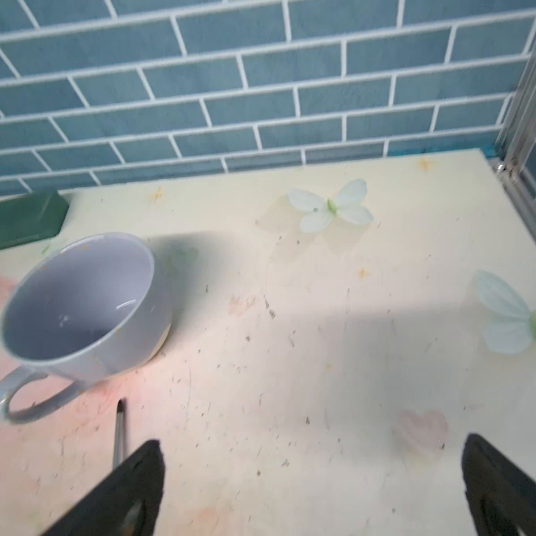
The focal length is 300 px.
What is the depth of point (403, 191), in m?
0.389
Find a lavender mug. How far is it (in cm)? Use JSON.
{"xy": [87, 311], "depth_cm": 28.8}
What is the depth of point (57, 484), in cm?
23.4
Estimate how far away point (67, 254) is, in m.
0.266
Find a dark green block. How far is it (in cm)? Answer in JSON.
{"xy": [13, 222], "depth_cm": 41.1}
